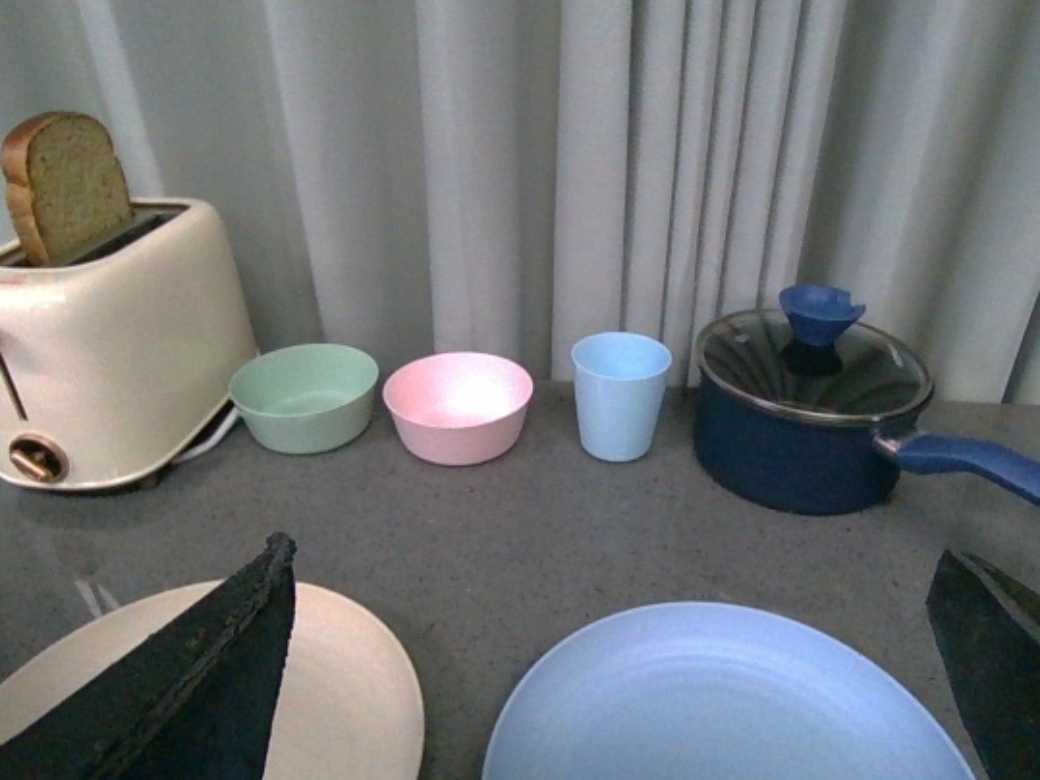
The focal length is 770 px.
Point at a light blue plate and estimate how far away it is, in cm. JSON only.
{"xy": [736, 740], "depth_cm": 38.3}
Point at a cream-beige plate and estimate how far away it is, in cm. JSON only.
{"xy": [332, 709], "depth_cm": 38.7}
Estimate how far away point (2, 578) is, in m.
0.480
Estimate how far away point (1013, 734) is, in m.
0.085
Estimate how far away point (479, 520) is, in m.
0.536
